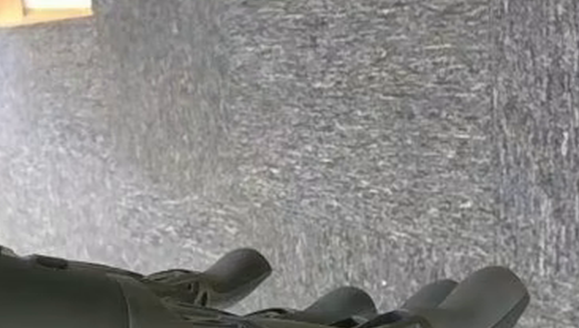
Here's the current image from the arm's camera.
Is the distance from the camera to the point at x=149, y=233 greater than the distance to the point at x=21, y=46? nope
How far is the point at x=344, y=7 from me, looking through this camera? 0.95 meters
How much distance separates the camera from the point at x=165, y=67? 1.42 meters
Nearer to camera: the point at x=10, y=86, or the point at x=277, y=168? the point at x=277, y=168
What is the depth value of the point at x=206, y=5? 1.25 meters
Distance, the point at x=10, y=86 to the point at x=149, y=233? 1.11 meters
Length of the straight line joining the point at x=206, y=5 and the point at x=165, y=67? 0.22 meters
